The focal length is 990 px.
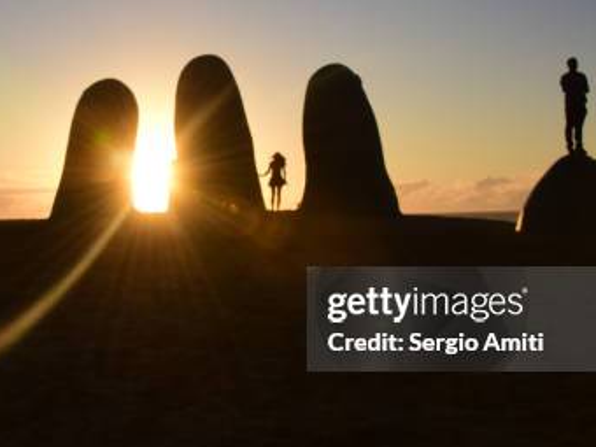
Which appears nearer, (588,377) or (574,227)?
(588,377)

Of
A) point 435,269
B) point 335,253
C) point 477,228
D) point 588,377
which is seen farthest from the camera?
point 477,228

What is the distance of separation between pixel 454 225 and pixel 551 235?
3.56 m

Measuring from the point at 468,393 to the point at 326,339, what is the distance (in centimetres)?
160

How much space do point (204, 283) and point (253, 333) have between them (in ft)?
11.1

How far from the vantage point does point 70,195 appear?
79.3ft

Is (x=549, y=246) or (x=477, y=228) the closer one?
(x=549, y=246)

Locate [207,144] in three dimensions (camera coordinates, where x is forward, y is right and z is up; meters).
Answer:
(23.98, -2.20, 1.93)

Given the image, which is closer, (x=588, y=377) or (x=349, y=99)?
(x=588, y=377)

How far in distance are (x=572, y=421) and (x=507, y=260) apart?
26.6 feet

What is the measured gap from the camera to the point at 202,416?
23.8 ft

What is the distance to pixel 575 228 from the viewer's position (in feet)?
63.9

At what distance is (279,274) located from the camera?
46.7 feet

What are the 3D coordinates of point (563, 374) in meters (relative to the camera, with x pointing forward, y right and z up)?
(8.61, 2.23, -1.27)

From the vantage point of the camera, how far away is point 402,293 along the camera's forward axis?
1103 cm

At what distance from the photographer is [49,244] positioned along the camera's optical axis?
19065mm

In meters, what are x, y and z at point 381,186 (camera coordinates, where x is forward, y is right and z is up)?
(23.45, 1.94, 0.87)

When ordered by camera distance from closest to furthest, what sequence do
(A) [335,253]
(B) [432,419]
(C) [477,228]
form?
(B) [432,419]
(A) [335,253]
(C) [477,228]

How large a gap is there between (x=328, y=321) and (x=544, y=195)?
11078 millimetres

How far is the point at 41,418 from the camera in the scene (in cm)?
721

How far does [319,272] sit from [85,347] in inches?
171

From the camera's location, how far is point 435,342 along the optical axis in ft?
30.9

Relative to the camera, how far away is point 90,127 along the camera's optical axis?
24.6 m
